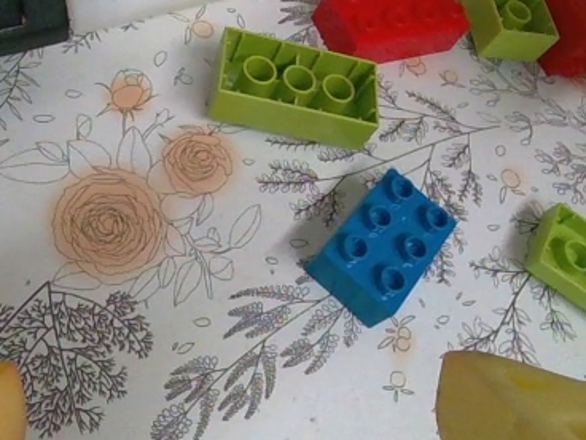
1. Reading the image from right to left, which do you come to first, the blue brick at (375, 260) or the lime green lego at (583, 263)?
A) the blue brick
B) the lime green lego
B)
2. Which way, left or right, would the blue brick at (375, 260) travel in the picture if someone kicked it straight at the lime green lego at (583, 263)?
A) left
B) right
B)
